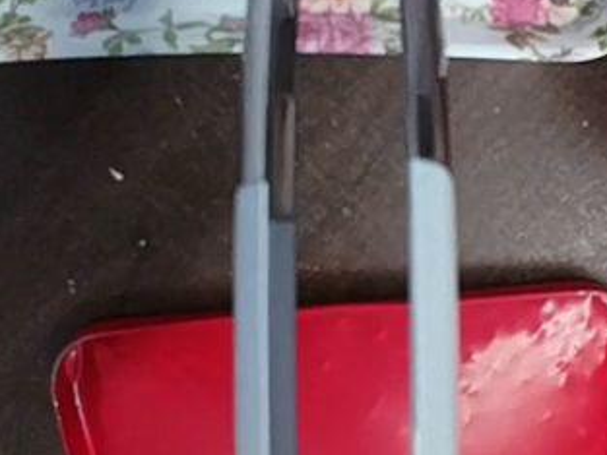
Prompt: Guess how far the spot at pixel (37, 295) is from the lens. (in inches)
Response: 7.8 in

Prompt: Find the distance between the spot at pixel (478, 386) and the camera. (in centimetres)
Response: 19.3 cm

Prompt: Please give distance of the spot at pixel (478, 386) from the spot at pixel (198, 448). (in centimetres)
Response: 9.3 cm

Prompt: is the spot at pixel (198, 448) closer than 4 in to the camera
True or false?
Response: false

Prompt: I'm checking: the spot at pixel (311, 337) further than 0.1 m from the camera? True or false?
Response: true

